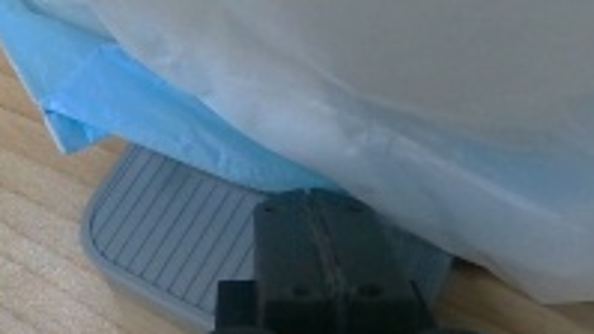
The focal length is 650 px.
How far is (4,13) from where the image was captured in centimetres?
11.0

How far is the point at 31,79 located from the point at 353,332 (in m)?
0.07

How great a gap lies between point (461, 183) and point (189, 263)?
0.06 metres

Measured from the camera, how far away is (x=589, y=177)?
2.92 inches

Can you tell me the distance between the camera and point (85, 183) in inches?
5.80

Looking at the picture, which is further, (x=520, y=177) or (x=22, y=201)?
(x=22, y=201)

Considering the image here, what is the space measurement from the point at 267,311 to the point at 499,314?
66 millimetres

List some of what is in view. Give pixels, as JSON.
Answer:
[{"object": "translucent white bag", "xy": [458, 19]}]

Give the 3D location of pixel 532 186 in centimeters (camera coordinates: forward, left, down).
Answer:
(7.0, -2.5, 0.2)

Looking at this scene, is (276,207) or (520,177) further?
(276,207)

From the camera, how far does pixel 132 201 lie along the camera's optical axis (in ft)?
0.41

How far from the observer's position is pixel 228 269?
103 mm

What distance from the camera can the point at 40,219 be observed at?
14.1 cm

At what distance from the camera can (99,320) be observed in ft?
0.41

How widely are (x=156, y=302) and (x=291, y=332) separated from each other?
5.9 centimetres

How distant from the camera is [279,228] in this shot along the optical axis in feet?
0.29

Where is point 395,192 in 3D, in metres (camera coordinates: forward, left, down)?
(0.082, -0.012, 0.003)
